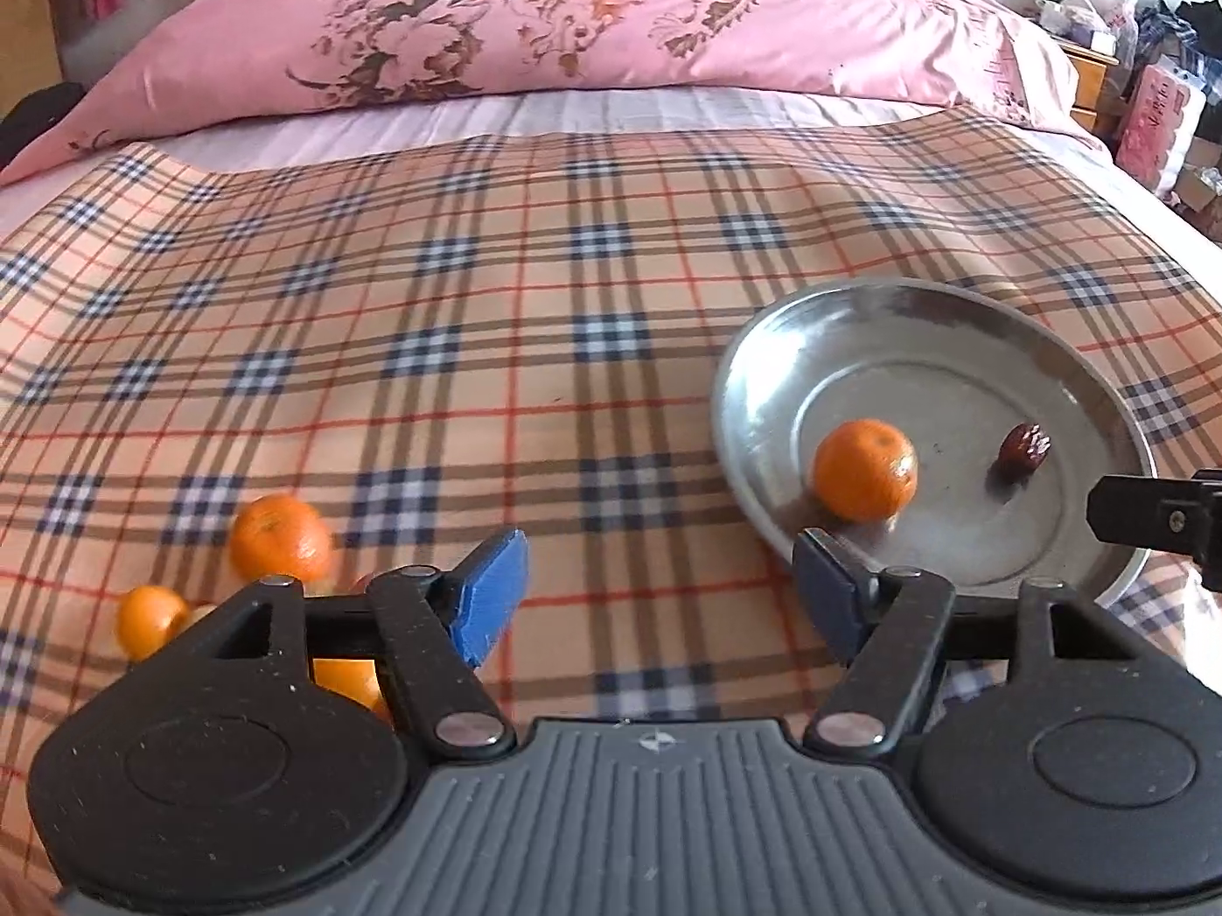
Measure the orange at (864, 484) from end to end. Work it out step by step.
True span: about 4.0 cm
Edge pixels: (864, 419), (864, 521)
Span in pixels = 521 - 419 = 102 px
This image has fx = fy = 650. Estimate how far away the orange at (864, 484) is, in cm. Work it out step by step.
Distance from the camera = focal length * true span / span in pixels = 650 * 4.0 / 102 = 25.5 cm
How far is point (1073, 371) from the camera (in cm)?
29.2
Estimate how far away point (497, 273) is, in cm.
37.8
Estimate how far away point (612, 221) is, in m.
0.423
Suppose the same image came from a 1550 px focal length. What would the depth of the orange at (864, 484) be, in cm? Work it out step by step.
Distance from the camera = focal length * true span / span in pixels = 1550 * 4.0 / 102 = 60.8 cm
